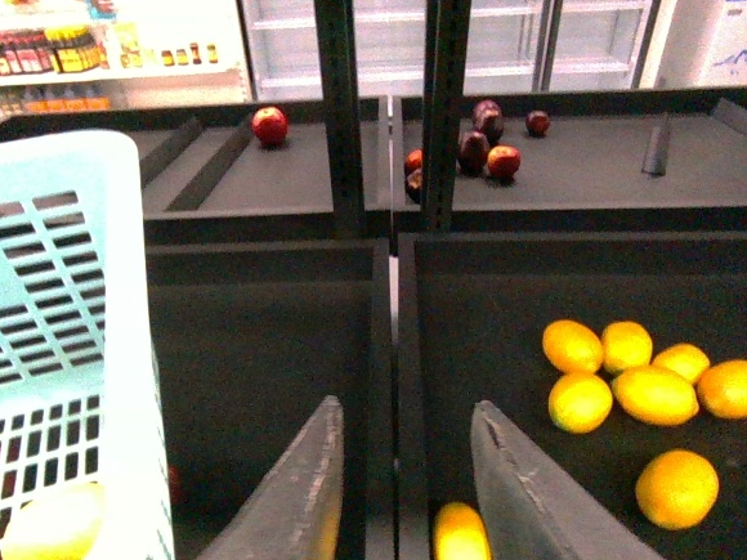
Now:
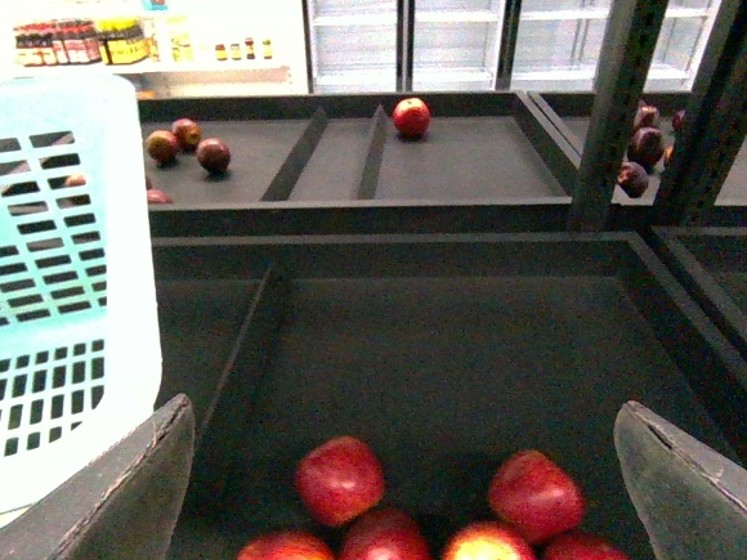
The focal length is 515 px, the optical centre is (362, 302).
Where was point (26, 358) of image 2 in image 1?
[40, 413]
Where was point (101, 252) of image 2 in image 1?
[110, 304]
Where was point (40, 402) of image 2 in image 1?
[54, 461]
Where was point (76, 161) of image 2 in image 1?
[81, 220]
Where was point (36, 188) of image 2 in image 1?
[43, 249]
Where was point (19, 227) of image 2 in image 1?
[28, 287]
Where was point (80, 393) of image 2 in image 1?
[94, 450]
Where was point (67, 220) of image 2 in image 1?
[75, 278]
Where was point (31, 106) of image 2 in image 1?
[35, 170]
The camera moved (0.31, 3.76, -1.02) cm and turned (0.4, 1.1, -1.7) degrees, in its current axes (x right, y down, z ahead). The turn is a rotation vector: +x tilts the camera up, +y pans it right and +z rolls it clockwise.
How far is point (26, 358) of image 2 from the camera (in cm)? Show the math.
Same point in image 1: (40, 413)
Lens distortion: small
With the camera's turn undone = (40, 413) rotated by (-0.4, -1.1, 1.7) degrees = (22, 408)
Parallax in y = 408 - 358 = 50 px
Pixels from centre = 408 - 302 = 106 px
Depth = (focal length * move down - pixels from centre * move ahead) / parallax = (515 * 3.76 - 106 * (-1.02)) / 50 = (1936.4 - (-108.12)) / 50 = 2044.52 / 50 = 40.9 cm
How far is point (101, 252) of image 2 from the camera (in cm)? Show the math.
Same point in image 1: (110, 304)
Lens distortion: small
With the camera's turn undone = (110, 304) rotated by (-0.4, -1.1, 1.7) degrees = (98, 300)
Parallax in y = 300 - 252 = 48 px
Pixels from centre = 300 - 302 = -2 px
Depth = (focal length * move down - pixels from centre * move ahead) / parallax = (515 * 3.76 - (-2) * (-1.02)) / 48 = (1936.4 - 2.04) / 48 = 1934.36 / 48 = 40.3 cm
